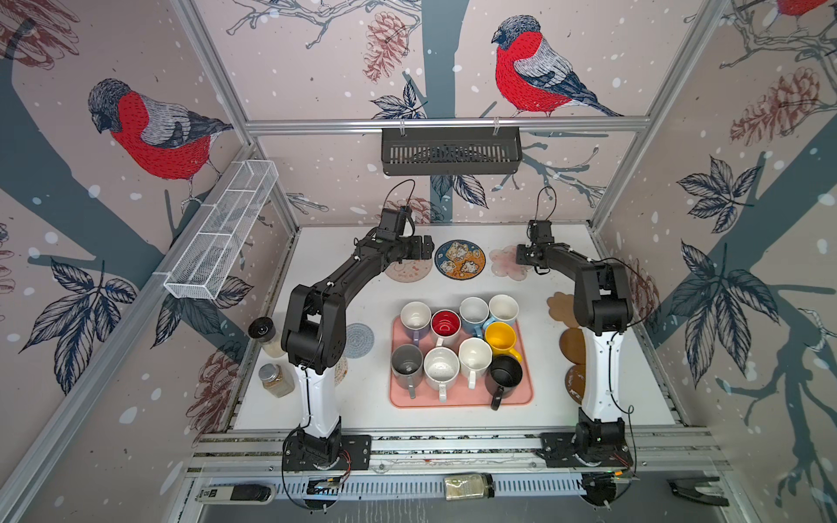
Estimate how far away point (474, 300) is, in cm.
89.4
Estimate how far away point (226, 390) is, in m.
0.876
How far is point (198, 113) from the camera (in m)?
0.783
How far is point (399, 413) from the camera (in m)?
0.812
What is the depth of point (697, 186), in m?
0.779
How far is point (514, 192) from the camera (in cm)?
117.3
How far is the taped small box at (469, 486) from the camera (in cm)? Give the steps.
Actual span ≈ 11.0 cm
Edge pixels: (443, 486), (495, 486)
Apparent span = 495 - 443 = 52 px
Focal length ≈ 320 px
Depth = focal length × actual span / apparent span = 320 × 11.0 / 52 = 67.7 cm
